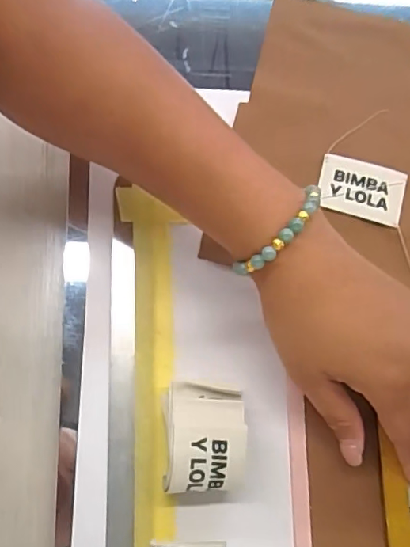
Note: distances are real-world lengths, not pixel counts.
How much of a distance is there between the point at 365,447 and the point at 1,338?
242 mm

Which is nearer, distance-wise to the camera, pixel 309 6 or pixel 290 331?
pixel 290 331

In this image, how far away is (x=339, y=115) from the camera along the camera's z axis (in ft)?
1.276

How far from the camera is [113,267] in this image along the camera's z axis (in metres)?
0.349

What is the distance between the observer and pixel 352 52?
409 mm

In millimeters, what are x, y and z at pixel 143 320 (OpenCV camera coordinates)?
(-41, 32, 330)

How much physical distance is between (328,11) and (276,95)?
0.086m

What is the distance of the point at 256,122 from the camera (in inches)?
15.04

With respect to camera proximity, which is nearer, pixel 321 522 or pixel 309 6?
pixel 321 522

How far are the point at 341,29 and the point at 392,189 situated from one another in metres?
0.133

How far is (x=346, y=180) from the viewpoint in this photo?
370mm

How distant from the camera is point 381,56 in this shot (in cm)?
41.0

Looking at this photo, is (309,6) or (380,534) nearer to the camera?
(380,534)

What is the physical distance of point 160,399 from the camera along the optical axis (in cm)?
30.8

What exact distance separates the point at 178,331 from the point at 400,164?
0.196 meters

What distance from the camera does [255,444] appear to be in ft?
1.006

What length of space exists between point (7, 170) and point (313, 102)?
223 mm

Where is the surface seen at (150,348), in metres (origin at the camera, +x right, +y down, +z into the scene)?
(-0.035, 0.049, 0.320)

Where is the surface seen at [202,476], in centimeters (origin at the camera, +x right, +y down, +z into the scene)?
(-0.2, 11.1, 26.8)

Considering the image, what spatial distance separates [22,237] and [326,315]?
0.716 feet

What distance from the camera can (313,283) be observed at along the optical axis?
0.883 feet
